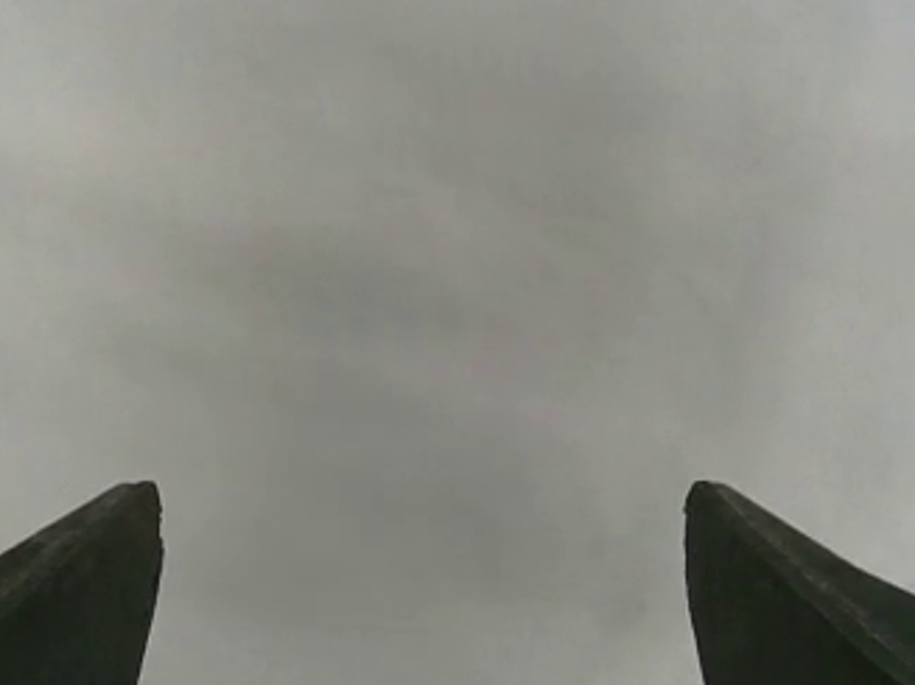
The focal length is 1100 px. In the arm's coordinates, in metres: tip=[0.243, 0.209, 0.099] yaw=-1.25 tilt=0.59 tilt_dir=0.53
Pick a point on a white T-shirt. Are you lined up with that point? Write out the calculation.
White T-shirt: pixel (418, 127)
Spot straight below the gripper: (480, 343)
Gap right in the image ≈ -0.013 m
Gap up in the image ≈ 0.044 m
Image right, in the arm's axes = (cos(yaw), sin(yaw)) = (cos(-1.25), sin(-1.25)) = (0.315, -0.949)
Image up, in the arm's axes = (-sin(yaw), cos(yaw)) = (0.949, 0.315)
Move = gap right * image right + gap up * image up = -0.013 * (0.315, -0.949) + 0.044 * (0.949, 0.315) = (0.038, 0.026) m
Target = tip + move = (0.243, 0.209) + (0.038, 0.026) = (0.281, 0.235) m
Length of the move = sqrt(0.038^2 + 0.026^2) = 0.046 m
Lined up (within 0.02 m)? 0.046 >= 0.02, so no
